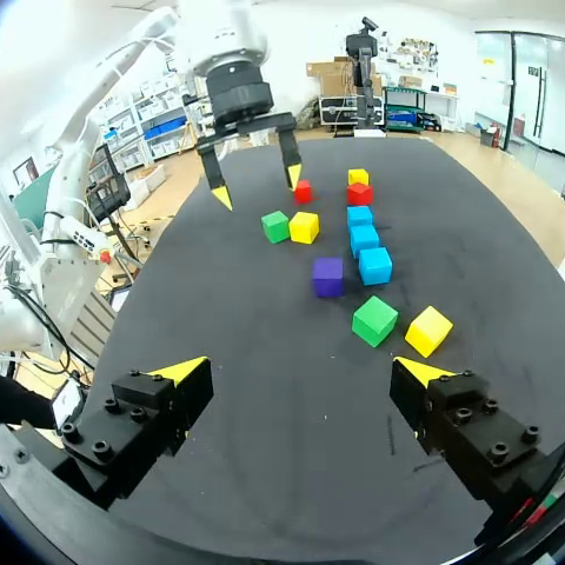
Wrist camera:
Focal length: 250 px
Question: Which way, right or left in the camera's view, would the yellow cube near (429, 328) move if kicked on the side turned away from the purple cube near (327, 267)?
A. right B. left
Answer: B

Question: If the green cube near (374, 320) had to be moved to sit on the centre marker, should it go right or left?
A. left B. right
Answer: A

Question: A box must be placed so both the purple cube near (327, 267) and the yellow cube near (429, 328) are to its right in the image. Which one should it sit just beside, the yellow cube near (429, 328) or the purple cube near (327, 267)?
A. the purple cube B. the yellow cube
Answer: A

